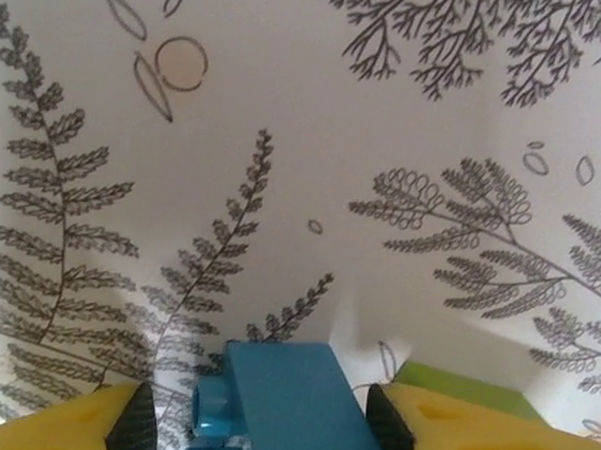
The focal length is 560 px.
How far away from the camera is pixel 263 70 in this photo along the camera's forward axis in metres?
0.078

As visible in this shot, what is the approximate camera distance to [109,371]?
94mm

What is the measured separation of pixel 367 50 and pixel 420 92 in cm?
1.1

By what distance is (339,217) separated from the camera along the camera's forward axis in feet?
0.303

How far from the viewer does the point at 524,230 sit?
104 mm

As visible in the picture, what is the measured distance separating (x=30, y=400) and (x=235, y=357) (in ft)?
0.118

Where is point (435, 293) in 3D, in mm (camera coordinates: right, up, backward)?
(24, -12, -105)

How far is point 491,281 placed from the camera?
0.107 meters

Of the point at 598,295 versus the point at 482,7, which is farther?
the point at 598,295

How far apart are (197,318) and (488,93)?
0.059 meters

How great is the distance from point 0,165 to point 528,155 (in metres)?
0.083

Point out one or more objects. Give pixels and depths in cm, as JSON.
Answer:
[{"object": "green brick", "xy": [461, 381], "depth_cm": 11.6}, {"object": "blue brick", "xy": [281, 442], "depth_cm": 7.8}]

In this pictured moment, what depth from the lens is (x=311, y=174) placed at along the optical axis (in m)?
0.088

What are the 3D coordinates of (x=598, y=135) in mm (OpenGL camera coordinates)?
(51, 15, -99)

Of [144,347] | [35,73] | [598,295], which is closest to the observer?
[35,73]

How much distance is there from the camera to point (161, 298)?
9.0 cm

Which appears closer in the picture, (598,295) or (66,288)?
(66,288)

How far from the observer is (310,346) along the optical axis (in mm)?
101
